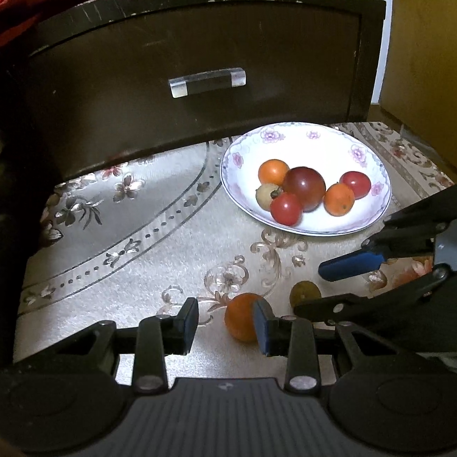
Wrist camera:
Query: Measure the width of the large dark red tomato at 302,181 from the image.
Result: About 1.6 inches
Query: Estimate depth: the large dark red tomato at 302,181.
Result: About 8.6 inches
Query: please estimate depth for the metal handle at 226,78
Result: About 10.0 inches
